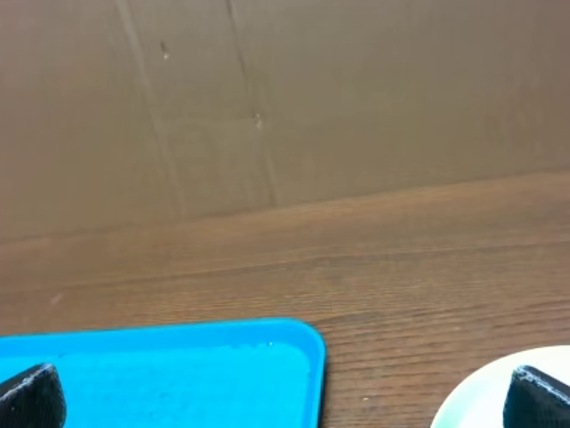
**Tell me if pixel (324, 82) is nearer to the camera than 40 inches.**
yes

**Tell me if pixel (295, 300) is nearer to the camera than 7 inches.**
no

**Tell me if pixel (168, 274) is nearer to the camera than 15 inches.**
no

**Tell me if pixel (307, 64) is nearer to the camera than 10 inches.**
no

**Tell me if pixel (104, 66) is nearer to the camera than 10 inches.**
no

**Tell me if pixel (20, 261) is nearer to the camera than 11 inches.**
no

